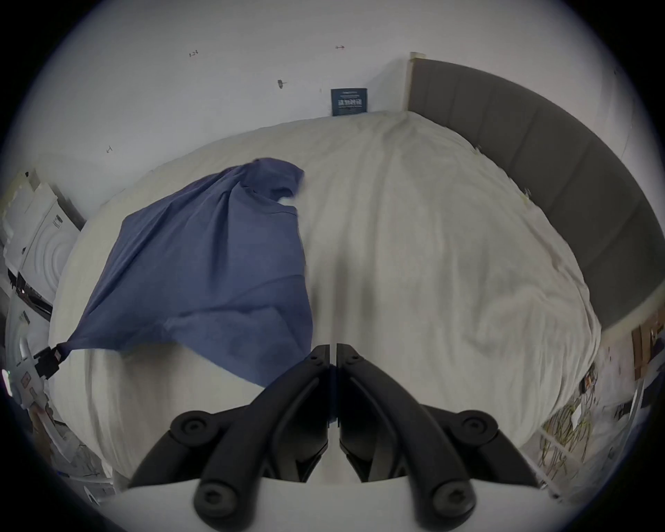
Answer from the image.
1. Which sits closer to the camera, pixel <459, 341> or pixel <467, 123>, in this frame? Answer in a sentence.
Of pixel <459, 341> and pixel <467, 123>, the lower depth value goes to pixel <459, 341>.
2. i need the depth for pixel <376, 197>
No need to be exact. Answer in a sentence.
The distance between the lens and pixel <376, 197> is 344 mm.
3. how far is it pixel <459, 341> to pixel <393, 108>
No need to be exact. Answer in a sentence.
Measured point to point, pixel <459, 341> and pixel <393, 108> are 1084 mm apart.
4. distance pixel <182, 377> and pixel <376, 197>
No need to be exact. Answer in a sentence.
In the real scene, pixel <182, 377> and pixel <376, 197> are separated by 437 mm, point to point.
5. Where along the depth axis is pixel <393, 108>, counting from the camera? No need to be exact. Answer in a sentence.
The depth of pixel <393, 108> is 774 mm.
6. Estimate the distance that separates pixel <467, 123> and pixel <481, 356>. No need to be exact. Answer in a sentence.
distance from pixel <467, 123> to pixel <481, 356> is roughly 661 mm
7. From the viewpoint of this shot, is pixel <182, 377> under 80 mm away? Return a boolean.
false
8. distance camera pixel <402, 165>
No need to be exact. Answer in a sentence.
From where the picture was taken, pixel <402, 165> is about 397 mm away.
